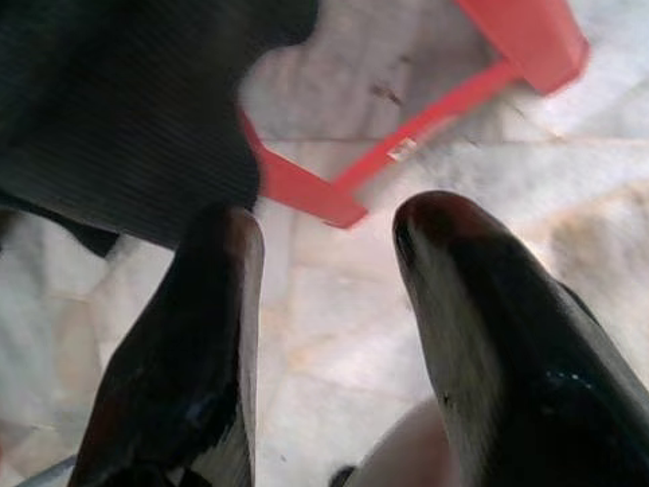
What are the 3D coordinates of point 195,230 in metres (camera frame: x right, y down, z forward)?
(-0.020, -0.002, 0.082)

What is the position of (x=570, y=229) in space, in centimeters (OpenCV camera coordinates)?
(25.8, -1.4, 59.0)

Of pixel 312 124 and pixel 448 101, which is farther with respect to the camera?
pixel 312 124

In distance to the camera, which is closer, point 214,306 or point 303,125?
point 214,306

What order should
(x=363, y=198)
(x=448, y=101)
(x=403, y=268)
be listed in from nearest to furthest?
(x=403, y=268)
(x=448, y=101)
(x=363, y=198)

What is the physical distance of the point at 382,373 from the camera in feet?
2.216

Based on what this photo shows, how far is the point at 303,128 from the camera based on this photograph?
0.729 meters

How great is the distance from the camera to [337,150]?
70.5 centimetres

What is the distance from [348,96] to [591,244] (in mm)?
331

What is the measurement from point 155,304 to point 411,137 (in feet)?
1.639

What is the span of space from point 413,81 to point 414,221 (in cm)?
60.6

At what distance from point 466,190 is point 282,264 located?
0.260 m

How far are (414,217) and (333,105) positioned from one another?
25.15 inches

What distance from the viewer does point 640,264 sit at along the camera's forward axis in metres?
0.562

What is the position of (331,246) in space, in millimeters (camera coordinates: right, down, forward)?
(8, 5, 710)

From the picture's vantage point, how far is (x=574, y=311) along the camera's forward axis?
0.066m

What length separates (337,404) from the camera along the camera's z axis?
70.3 cm

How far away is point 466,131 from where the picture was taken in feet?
2.082

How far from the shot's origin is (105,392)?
6.3cm

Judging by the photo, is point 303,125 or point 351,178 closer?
point 351,178

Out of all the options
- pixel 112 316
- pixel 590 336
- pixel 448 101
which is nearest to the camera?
pixel 590 336

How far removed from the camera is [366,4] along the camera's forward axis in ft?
2.252

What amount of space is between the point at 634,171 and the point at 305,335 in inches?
16.54
